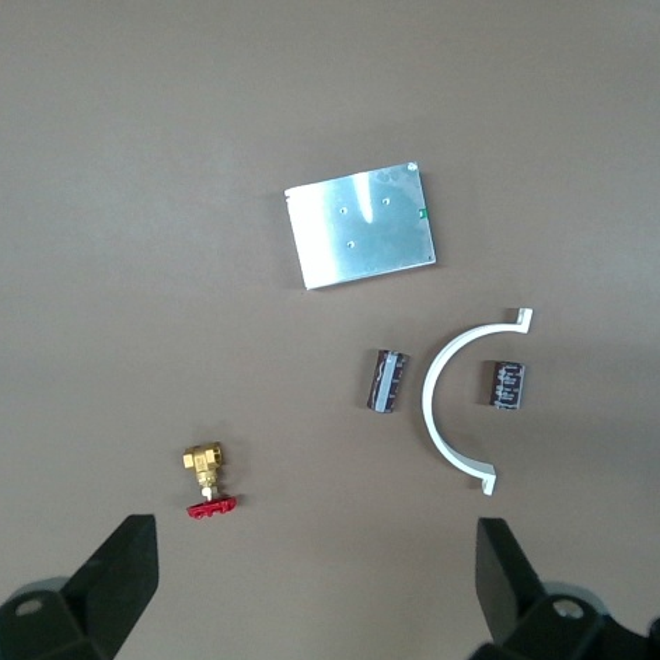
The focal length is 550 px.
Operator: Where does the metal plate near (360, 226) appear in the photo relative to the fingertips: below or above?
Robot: above
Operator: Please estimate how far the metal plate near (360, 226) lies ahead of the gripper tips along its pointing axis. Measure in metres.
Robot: 0.379 metres
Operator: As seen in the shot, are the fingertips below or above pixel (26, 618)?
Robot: above
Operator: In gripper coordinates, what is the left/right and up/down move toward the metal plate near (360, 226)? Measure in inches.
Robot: right: 0.8 inches / up: 5.6 inches
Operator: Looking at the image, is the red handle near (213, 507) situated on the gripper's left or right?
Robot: left
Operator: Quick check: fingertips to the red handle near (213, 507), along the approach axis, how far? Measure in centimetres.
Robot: 40.2 centimetres
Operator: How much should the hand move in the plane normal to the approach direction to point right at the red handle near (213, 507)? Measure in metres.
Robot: left: 0.136 metres / down: 0.150 metres
